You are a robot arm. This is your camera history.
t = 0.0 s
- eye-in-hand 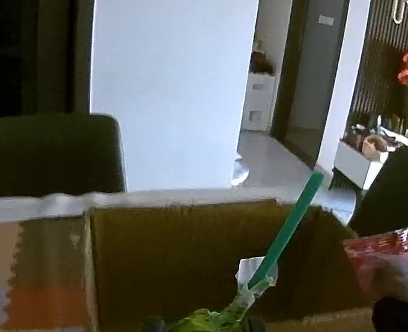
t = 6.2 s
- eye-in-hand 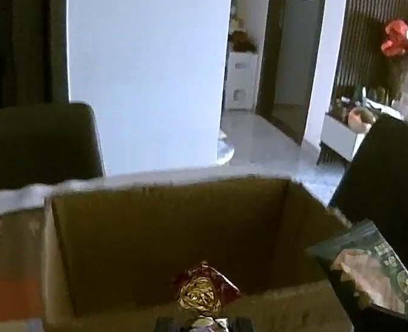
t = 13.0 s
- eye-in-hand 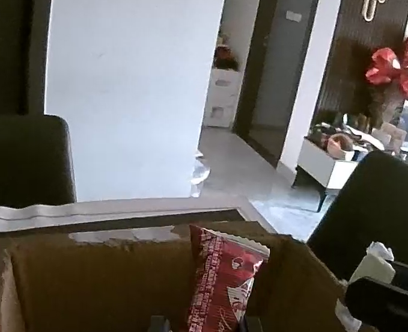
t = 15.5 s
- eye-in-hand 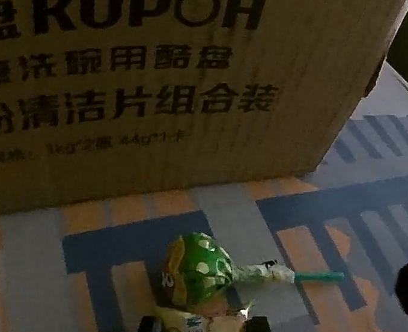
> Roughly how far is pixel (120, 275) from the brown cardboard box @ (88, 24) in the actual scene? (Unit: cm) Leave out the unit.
9.1
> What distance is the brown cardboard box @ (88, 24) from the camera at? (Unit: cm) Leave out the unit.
9.3
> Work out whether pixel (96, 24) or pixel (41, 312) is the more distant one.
pixel (41, 312)
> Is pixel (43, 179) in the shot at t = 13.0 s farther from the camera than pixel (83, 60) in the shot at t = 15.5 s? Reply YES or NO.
YES
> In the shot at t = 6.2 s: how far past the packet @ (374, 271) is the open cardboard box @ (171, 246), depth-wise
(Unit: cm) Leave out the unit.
20.4
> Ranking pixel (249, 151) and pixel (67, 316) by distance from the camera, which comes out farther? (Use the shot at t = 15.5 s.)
pixel (249, 151)
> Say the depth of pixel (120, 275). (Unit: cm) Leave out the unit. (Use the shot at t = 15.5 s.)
13.5
